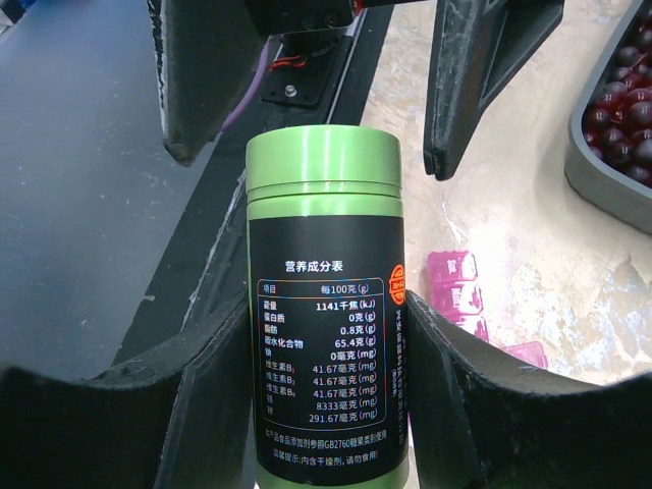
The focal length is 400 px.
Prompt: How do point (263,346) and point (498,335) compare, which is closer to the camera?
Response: point (263,346)

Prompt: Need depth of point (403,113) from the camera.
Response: 447 mm

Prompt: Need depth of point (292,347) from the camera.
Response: 105 mm

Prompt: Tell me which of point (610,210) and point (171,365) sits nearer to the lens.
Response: point (171,365)

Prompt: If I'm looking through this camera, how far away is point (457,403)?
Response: 82 mm

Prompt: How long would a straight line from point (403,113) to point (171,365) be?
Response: 422 mm

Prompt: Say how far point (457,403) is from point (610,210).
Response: 361 mm

